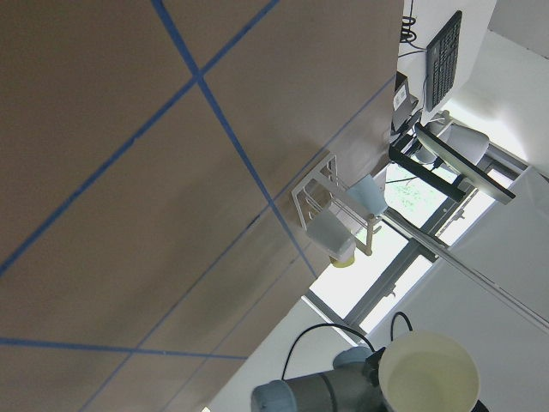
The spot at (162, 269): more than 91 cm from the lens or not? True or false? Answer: False
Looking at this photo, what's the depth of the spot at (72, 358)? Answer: 54 cm
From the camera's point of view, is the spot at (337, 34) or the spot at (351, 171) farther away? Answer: The spot at (351, 171)
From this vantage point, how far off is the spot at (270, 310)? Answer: 105 cm
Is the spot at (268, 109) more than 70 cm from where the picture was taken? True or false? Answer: False
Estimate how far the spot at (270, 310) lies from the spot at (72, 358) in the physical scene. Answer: 58 cm
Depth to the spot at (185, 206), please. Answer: 55 cm
